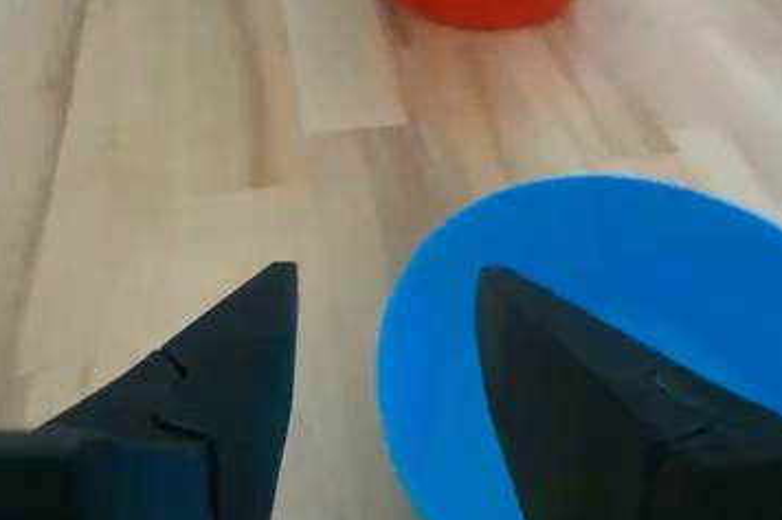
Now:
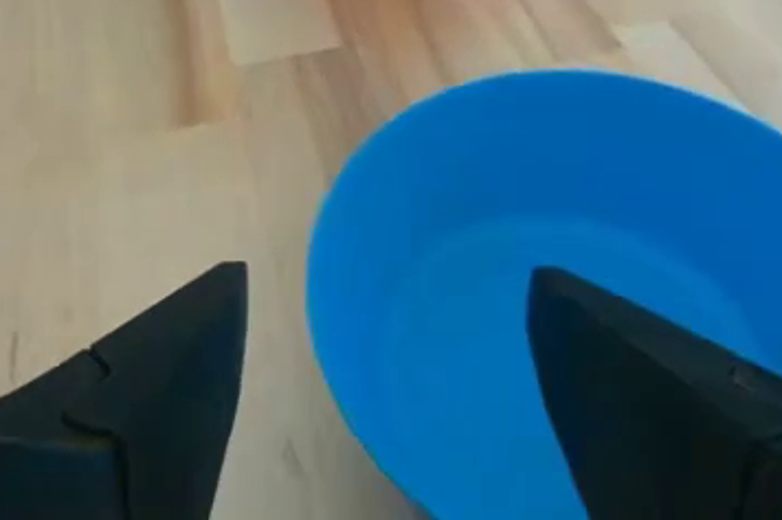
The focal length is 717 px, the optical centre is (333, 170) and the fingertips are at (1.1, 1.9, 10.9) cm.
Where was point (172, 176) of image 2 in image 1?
[240, 233]
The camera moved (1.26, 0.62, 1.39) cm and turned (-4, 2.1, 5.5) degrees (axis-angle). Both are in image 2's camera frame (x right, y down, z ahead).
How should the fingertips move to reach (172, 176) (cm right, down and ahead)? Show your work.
Same point in image 1: (240, 233)
Lens distortion: small
Without the rotation = (240, 233) rotated by (4, -2.1, -5.5) degrees = (218, 193)
Shift in x = 218 - 172 = 46 px
Pixels from centre = 218 - 333 = -115 px
Depth = (focal length * move right - pixels from centre * move ahead) / shift = (717 * 1.26 - (-115) * 1.39) / 46 = (903.42 - (-159.85)) / 46 = 1063.27 / 46 = 23.1 cm
Right of the camera = (x - centre x) * depth / focal length = (172 - 333) * 23.1 / 717 = -5.2 cm
Down from the camera = (y - centre y) * depth / focal length = (176 - 170) * 23.1 / 717 = 0.2 cm
From the fingertips = (right, down, depth) - fingertips = (-5.2, 0.2, 23.1) - (1.1, 1.9, 10.9) = (-6.3, -1.7, 12.2) cm
Between the fingers? no
